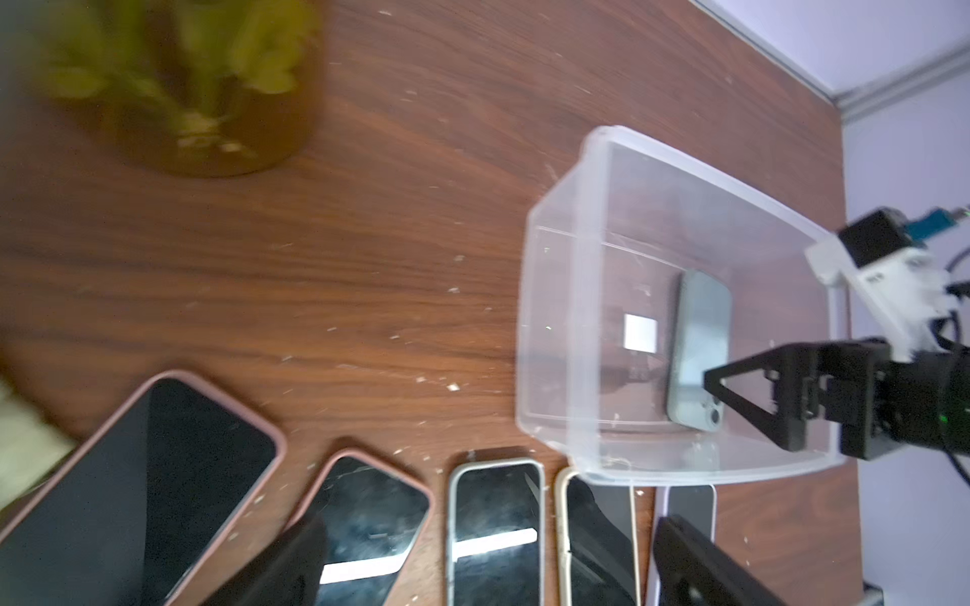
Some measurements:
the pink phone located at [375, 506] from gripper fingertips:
15.6cm
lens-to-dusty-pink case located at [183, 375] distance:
18.5cm
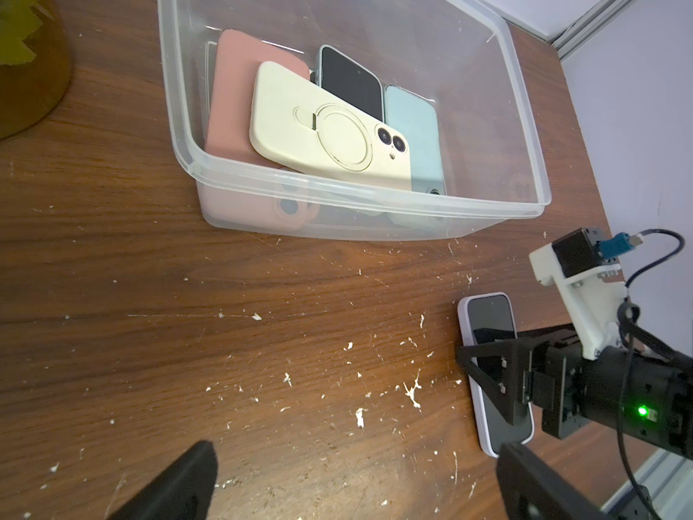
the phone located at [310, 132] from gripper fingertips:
21.4cm
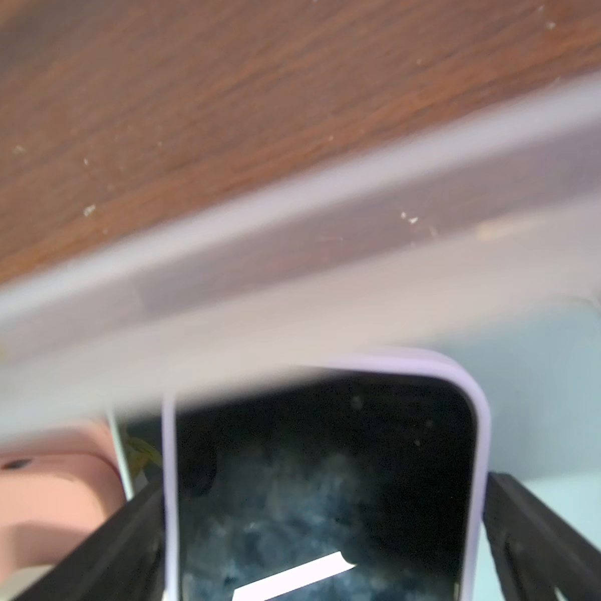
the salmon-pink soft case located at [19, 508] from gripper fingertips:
11.2cm
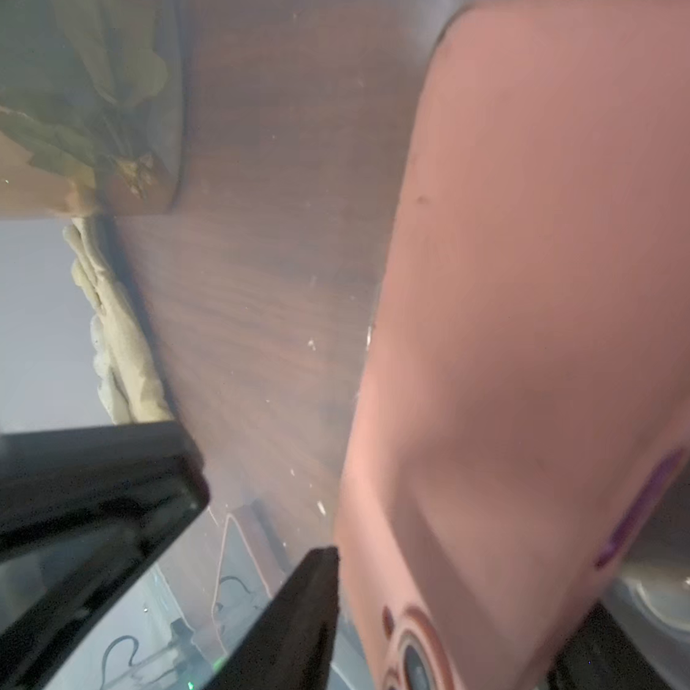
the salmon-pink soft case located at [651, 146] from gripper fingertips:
9.1cm
